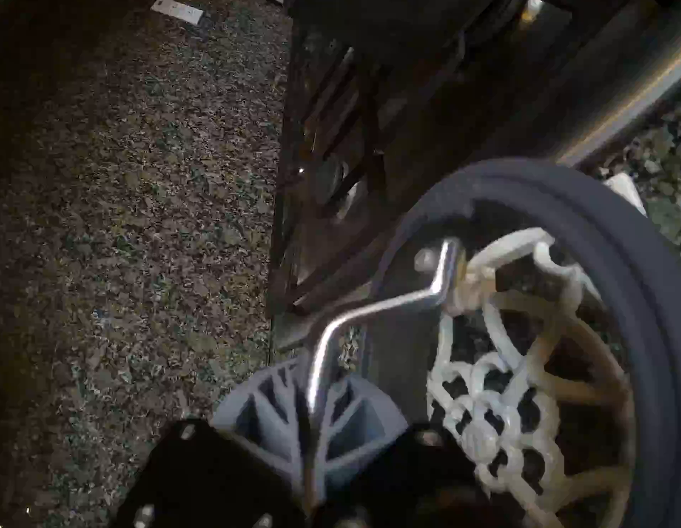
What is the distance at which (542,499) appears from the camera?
11.3 cm

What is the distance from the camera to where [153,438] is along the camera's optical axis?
0.352m

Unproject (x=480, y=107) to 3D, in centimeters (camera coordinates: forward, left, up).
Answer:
(18.2, -7.6, 8.3)

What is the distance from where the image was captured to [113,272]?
1.337 feet

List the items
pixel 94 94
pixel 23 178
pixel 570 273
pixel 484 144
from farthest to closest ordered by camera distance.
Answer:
pixel 94 94, pixel 23 178, pixel 484 144, pixel 570 273

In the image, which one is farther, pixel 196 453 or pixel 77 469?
pixel 77 469

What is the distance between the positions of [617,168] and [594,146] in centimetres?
1.5

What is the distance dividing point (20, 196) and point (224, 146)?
0.328 meters

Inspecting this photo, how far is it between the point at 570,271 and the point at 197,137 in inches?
23.47

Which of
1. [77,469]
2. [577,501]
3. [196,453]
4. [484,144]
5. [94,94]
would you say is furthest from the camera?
[94,94]

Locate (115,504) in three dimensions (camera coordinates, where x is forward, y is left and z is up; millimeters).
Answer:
(302, 234, -256)

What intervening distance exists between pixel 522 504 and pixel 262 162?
607 mm

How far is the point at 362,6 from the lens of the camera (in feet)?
0.578

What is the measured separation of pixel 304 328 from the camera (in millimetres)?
373

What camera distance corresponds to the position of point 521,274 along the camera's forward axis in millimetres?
151

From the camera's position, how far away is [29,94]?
0.437 meters

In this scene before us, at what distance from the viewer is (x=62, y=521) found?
0.266 m

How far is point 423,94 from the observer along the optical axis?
0.235 meters

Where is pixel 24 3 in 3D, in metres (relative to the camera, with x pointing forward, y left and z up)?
(0.472, 0.608, 0.521)

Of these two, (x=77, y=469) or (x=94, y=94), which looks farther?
(x=94, y=94)

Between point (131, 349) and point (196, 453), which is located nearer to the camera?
point (196, 453)

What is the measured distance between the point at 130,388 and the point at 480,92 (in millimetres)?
435

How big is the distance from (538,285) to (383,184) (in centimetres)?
14.0
